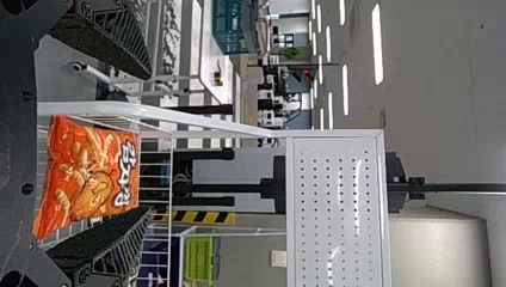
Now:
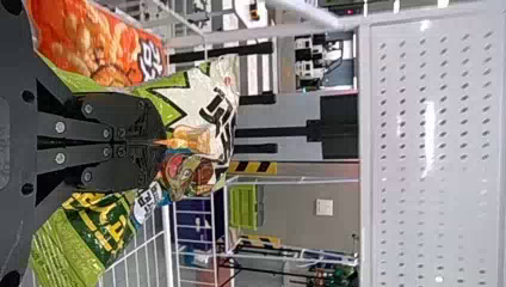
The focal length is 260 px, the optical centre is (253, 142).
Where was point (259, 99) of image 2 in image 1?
[220, 155]
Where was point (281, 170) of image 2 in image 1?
[238, 220]
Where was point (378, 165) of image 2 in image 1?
[299, 240]
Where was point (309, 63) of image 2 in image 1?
[271, 113]
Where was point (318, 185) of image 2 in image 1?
[273, 237]
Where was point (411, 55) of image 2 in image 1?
[319, 161]
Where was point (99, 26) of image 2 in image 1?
[94, 145]
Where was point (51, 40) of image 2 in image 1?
[60, 162]
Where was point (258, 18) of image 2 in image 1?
[221, 84]
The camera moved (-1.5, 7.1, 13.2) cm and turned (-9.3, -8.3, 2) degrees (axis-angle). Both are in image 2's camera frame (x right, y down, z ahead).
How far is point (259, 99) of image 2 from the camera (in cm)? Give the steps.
In image 1: (220, 155)
Lens distortion: small
Without the rotation = (220, 155) rotated by (9.3, 8.3, -2) degrees = (258, 113)
Disparity in y = 113 - 99 = 14 px
Pixels from centre = 113 - 142 = -29 px
Depth = (focal length * move down - pixels from centre * move ahead) / disparity = (260 * 7.1 - (-29) * 13.2) / 14 = (1846 - (-382.8)) / 14 = 2228.8 / 14 = 159.2 cm
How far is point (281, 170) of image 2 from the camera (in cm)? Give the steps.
In image 1: (238, 220)
Lens distortion: small
Without the rotation = (238, 220) rotated by (9.3, 8.3, -2) degrees = (278, 176)
Disparity in y = 176 - 170 = 6 px, too small to triangulate
Estimated depth: about 212.0 cm
